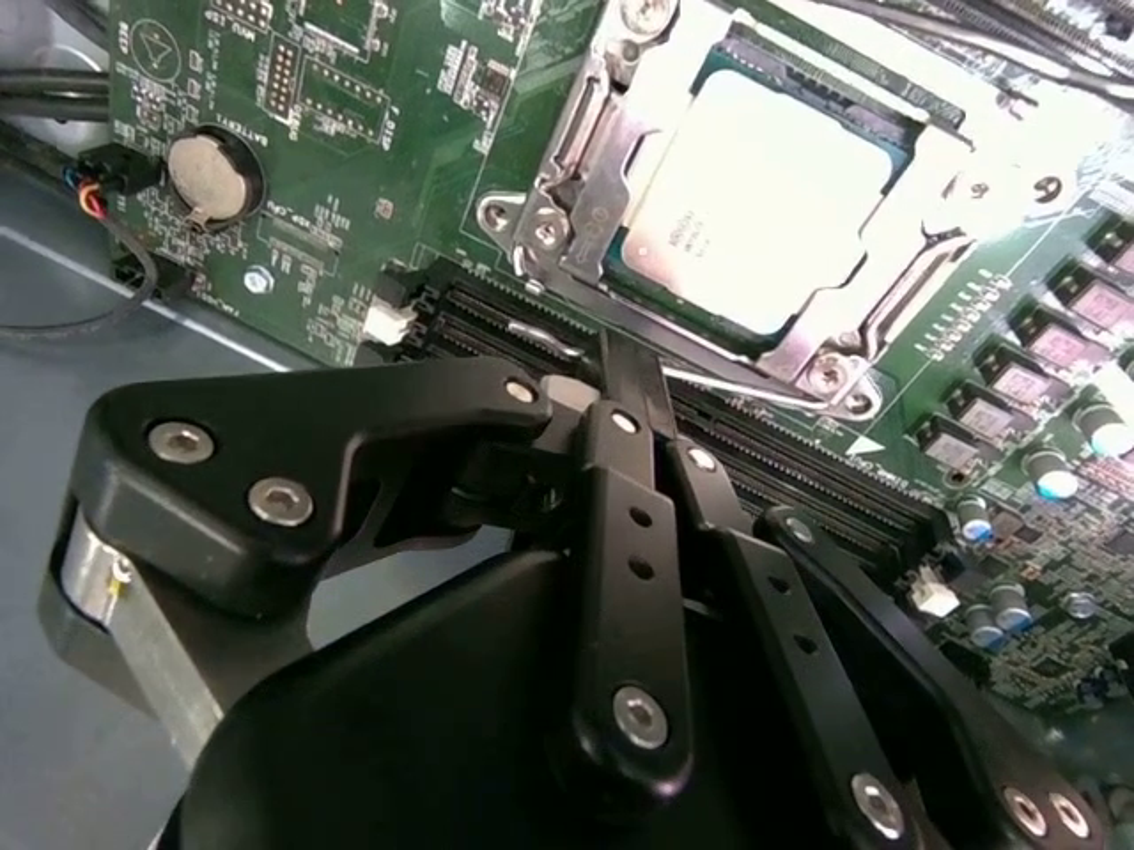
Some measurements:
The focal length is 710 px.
Tell me how wide the cpu is.
Options: 4.4 centimetres | 2.3 centimetres | 16.0 centimetres | 8.4 centimetres
4.4 centimetres
